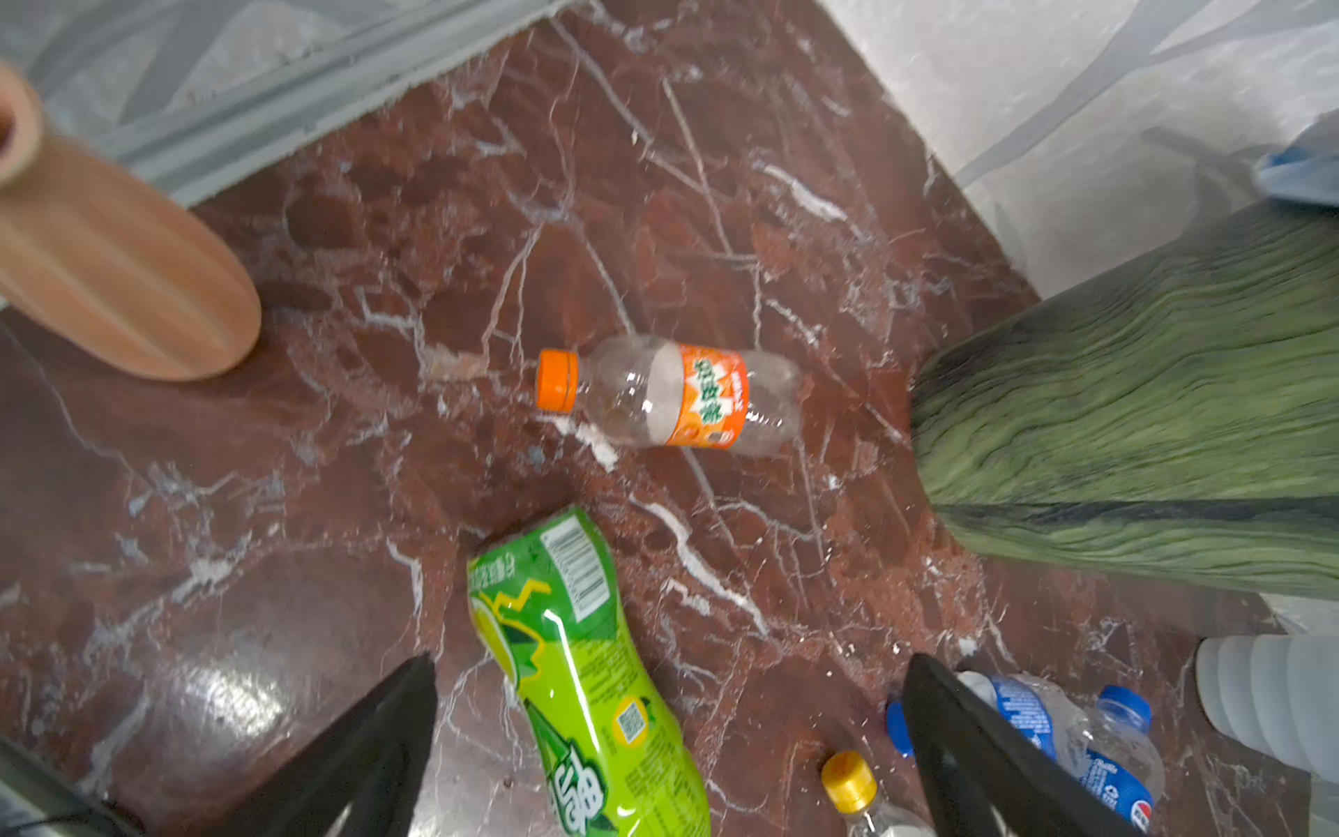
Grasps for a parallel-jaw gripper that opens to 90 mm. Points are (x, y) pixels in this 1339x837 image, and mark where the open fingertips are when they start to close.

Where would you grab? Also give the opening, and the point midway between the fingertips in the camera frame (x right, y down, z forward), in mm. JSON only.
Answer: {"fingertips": [[511, 386], [584, 396]], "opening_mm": 41, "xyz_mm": [-67, -13, 267]}

